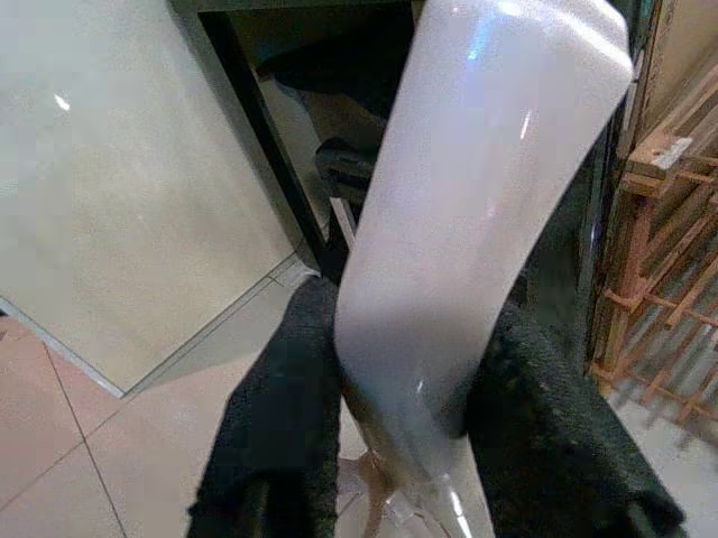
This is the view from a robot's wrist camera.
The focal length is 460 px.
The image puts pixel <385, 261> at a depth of 6.5 cm.
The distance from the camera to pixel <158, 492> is 85.2 cm.
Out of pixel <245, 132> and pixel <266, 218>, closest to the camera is pixel <245, 132>.
